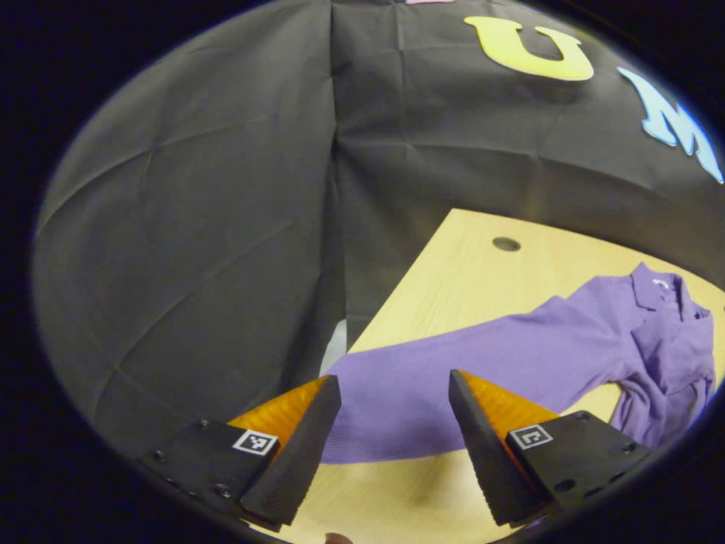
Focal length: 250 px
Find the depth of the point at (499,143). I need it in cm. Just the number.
45.3
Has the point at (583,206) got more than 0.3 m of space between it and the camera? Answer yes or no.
yes
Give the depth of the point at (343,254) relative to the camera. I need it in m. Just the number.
0.955
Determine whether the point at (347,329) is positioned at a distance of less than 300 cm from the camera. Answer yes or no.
yes
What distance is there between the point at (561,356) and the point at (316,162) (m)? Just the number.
0.808
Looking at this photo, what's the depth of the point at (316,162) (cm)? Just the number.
68.7
